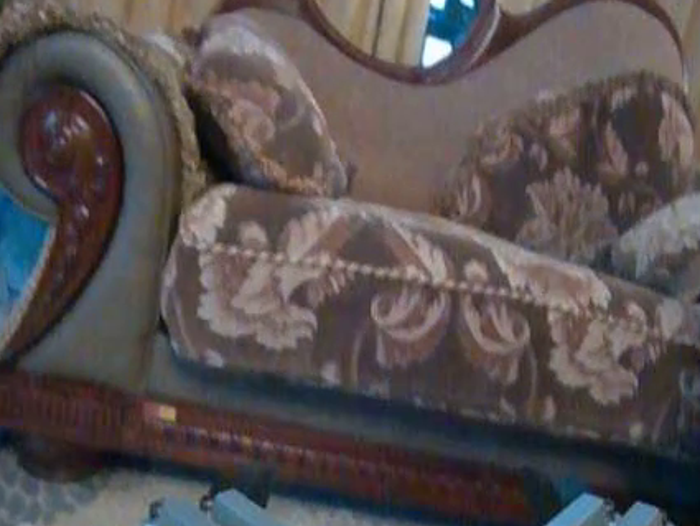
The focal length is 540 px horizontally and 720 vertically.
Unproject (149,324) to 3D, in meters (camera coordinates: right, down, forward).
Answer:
(-0.345, 0.080, 0.934)

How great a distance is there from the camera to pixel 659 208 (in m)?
1.596

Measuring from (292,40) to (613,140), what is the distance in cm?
100.5

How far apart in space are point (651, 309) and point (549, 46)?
3.388 feet

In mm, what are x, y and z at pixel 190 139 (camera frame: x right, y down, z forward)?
(-270, -156, 932)

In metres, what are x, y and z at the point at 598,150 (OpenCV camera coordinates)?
(0.739, -0.249, 1.570)

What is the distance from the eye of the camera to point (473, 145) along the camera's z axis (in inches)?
62.01

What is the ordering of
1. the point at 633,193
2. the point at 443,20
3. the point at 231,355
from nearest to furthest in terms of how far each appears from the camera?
1. the point at 231,355
2. the point at 633,193
3. the point at 443,20

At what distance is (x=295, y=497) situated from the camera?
107.4cm

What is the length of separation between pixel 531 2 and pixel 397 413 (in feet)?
5.939

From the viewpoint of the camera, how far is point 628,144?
159.1cm

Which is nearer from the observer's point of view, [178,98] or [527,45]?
[178,98]

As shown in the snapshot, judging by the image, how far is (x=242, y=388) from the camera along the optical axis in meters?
0.974

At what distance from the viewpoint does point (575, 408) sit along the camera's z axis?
3.069 feet

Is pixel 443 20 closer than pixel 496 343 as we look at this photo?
No

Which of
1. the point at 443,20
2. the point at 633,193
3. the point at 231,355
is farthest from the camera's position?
the point at 443,20

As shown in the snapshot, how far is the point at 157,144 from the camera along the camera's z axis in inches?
35.07

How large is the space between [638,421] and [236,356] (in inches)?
28.69

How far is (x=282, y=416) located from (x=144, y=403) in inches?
9.60

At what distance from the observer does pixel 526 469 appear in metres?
1.063

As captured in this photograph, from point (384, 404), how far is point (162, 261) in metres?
0.439

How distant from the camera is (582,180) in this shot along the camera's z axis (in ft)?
5.071

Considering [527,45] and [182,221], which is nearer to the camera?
[182,221]
